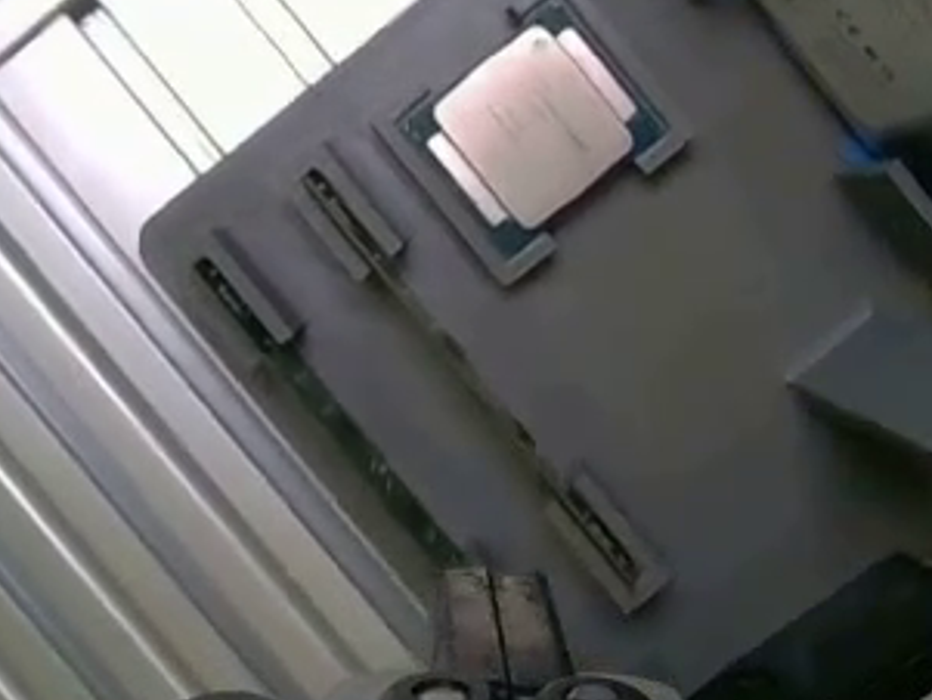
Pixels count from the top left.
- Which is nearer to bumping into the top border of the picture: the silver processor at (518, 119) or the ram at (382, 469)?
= the silver processor
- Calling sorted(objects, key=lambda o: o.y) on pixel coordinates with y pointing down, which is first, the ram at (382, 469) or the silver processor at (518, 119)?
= the silver processor
